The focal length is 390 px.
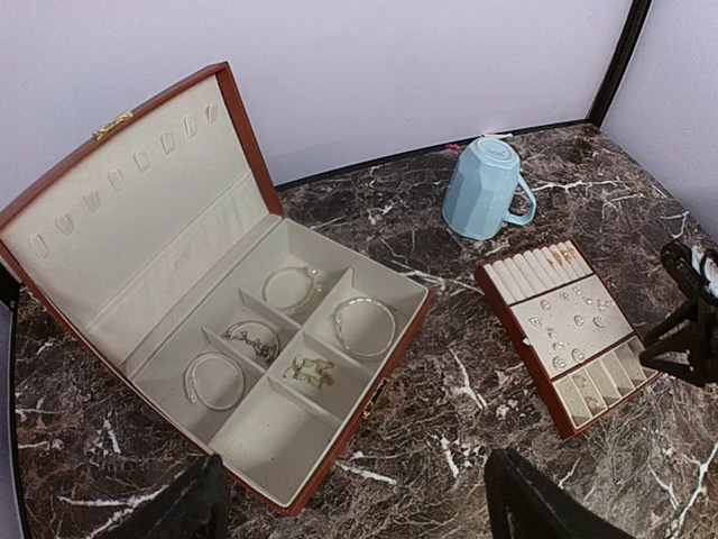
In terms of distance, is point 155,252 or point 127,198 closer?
point 127,198

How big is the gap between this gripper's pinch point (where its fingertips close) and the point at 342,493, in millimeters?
239

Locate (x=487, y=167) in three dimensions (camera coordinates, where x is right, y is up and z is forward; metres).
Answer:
(0.151, 0.113, 0.394)

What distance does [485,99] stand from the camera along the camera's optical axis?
1.916 ft

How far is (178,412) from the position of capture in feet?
1.048

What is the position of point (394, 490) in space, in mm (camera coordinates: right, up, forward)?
(38, -187, 293)

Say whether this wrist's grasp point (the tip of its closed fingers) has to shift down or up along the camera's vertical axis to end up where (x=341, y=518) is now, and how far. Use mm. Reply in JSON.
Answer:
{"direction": "down", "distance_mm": 152}

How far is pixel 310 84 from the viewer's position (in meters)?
0.442

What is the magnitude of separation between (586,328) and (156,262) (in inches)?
17.13

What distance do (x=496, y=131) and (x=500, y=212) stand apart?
1.013 feet

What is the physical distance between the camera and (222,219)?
0.350 meters

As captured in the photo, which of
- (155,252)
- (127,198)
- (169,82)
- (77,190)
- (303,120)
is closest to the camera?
(77,190)

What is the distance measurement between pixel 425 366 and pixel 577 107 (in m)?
0.716

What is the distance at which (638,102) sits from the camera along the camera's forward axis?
0.632 m

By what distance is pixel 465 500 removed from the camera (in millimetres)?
286

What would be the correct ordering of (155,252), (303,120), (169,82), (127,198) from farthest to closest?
(303,120), (169,82), (155,252), (127,198)

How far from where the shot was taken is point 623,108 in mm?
677

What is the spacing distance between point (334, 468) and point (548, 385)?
0.218 m

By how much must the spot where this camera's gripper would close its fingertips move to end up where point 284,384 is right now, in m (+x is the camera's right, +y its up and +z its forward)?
(-0.057, -0.041, 0.220)

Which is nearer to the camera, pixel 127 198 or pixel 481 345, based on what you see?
pixel 127 198

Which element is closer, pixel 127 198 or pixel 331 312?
pixel 127 198

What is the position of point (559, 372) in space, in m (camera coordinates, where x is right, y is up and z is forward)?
(0.208, -0.100, 0.335)

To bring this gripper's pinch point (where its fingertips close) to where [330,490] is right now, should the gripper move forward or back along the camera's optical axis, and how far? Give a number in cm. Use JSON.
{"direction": "forward", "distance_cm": 20.0}

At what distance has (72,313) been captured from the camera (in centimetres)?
24.1

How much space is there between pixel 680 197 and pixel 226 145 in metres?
0.884

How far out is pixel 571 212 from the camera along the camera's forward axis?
51.2cm

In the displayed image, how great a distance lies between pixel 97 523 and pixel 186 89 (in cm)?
39.6
